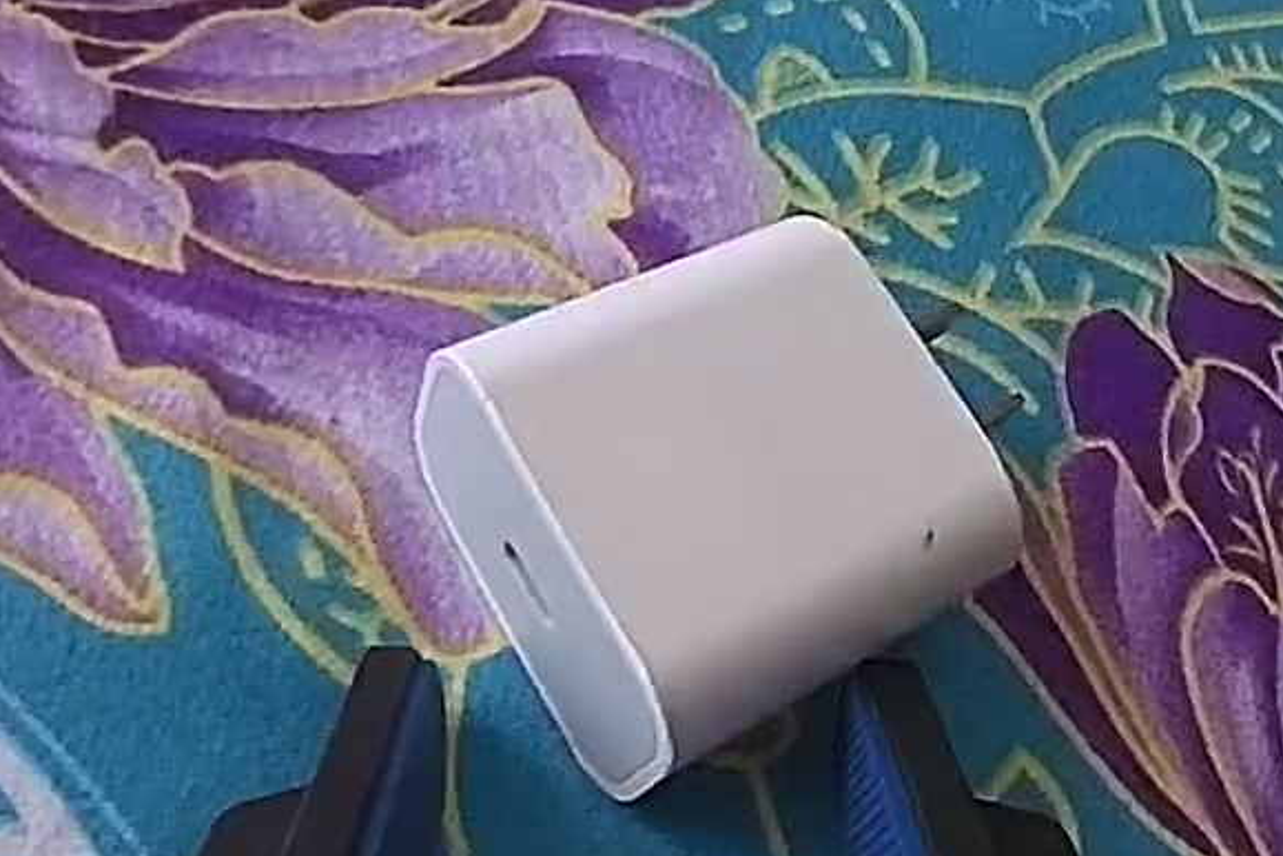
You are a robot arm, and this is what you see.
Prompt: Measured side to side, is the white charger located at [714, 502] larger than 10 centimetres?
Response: nope

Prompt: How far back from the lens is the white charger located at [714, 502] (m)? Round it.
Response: roughly 0.12 metres

